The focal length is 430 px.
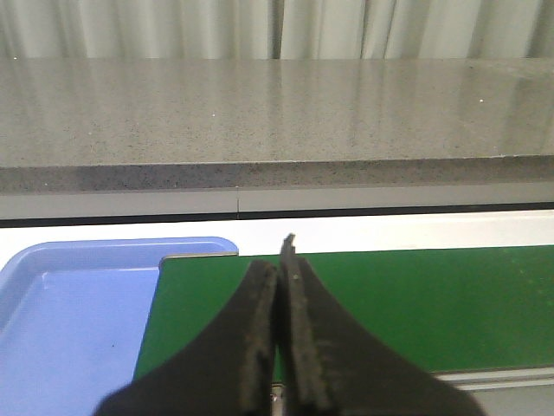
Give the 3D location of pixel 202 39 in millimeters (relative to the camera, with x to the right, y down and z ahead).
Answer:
(-187, -379, 1075)

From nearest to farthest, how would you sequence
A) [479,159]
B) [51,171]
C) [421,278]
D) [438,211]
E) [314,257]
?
[421,278] < [314,257] < [51,171] < [479,159] < [438,211]

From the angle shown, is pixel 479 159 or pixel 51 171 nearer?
pixel 51 171

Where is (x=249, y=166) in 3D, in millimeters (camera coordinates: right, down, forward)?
(-38, -32, 574)

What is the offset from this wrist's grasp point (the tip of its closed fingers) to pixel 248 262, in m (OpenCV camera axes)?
(-0.028, 0.038, 0.310)

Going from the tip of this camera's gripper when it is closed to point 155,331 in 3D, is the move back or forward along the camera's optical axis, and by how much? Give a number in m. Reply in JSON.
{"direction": "forward", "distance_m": 0.230}

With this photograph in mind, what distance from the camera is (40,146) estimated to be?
599 millimetres

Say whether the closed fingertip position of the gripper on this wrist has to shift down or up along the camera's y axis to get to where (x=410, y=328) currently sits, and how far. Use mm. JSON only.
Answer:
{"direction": "down", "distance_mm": 79}

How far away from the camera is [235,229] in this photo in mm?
593

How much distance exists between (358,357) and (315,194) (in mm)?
545

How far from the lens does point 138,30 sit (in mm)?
1052

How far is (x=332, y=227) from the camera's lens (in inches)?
23.75

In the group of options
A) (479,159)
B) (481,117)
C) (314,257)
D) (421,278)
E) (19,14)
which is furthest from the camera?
(19,14)

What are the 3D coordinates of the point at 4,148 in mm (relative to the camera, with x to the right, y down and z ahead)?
(-374, -58, 590)

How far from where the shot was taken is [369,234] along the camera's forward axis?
591 mm

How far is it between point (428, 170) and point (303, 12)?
0.649m

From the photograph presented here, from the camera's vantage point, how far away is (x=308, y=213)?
62.6 centimetres

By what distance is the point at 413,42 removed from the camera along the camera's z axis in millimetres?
1151

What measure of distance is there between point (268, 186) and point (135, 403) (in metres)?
0.544

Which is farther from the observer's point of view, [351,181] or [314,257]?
[351,181]

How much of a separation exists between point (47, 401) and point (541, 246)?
49.1 centimetres

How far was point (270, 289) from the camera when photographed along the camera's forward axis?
91 mm

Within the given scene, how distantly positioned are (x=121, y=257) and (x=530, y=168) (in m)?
0.565

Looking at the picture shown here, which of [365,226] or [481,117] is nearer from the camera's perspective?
[365,226]

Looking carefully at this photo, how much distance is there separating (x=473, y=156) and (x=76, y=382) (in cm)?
54.5

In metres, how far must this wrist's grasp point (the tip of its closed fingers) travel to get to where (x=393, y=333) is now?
0.263

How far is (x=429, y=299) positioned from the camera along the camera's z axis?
37.8 centimetres
